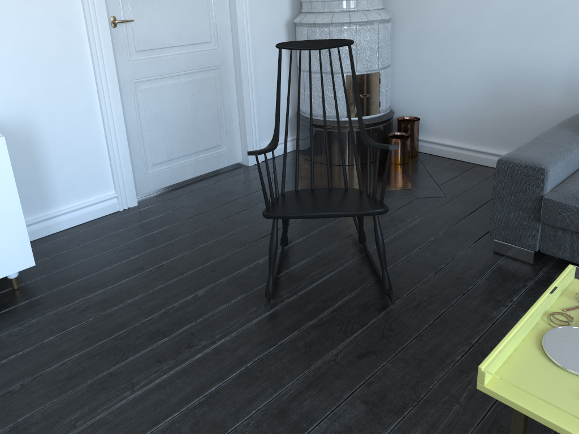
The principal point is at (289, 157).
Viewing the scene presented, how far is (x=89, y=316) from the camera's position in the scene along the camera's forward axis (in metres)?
2.08

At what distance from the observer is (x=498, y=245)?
2.37 metres

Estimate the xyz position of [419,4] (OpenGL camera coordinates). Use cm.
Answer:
(94, 110, -359)

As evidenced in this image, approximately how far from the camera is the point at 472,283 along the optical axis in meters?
2.16

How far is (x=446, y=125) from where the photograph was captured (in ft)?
12.1

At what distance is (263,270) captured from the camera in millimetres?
2349

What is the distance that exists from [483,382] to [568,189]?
1.29 meters

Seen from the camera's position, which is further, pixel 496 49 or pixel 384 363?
pixel 496 49

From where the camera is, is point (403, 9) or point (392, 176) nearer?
point (392, 176)

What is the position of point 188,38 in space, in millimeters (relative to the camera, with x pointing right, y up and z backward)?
(-666, 785, -3285)

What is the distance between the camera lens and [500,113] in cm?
337

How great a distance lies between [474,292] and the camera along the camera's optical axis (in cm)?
210

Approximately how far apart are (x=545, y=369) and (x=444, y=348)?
959cm

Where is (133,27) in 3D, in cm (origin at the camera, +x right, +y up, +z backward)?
(-94, 78, -301)

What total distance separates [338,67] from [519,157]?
1.57 m

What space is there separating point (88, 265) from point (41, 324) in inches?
18.1

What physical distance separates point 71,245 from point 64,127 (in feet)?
2.15

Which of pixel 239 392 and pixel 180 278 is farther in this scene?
pixel 180 278

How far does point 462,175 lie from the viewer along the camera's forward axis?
3.38 metres

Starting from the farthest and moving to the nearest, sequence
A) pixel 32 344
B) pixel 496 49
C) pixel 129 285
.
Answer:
pixel 496 49 → pixel 129 285 → pixel 32 344

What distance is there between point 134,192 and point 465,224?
6.51ft

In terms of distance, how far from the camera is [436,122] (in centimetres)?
374

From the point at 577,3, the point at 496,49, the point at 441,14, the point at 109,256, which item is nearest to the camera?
the point at 109,256
